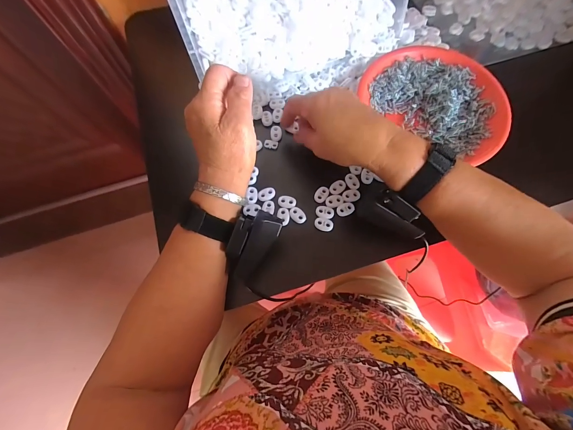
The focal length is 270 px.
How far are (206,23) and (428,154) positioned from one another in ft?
1.014

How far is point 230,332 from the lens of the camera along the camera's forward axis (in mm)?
507

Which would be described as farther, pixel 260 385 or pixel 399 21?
pixel 399 21

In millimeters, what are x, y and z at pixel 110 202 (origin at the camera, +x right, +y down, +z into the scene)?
(-899, -64, 1364)

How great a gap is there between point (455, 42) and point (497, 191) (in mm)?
292

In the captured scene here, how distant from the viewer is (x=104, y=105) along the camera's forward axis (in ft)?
2.921

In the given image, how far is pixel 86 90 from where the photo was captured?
792mm

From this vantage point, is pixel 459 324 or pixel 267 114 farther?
pixel 459 324

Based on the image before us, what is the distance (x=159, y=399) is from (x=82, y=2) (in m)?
0.549

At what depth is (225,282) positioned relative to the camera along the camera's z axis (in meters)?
0.281

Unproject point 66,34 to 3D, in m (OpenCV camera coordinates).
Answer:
(-0.359, -0.294, 0.435)

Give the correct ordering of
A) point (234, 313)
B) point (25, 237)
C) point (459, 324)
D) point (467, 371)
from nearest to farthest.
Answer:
point (467, 371) → point (234, 313) → point (459, 324) → point (25, 237)

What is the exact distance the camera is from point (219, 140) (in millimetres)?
237

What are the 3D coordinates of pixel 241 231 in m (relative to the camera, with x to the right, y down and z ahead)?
(-0.044, 0.016, 0.257)

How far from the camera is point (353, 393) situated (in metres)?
0.200

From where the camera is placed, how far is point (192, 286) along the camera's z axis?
0.825 ft

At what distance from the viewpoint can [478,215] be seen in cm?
24.1

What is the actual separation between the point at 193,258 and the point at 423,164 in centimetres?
23.4

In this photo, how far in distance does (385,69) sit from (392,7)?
0.080m

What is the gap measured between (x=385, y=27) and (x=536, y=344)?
0.413 meters

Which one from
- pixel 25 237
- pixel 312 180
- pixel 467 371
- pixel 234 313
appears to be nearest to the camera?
pixel 467 371

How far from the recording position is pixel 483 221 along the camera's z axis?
0.240 metres
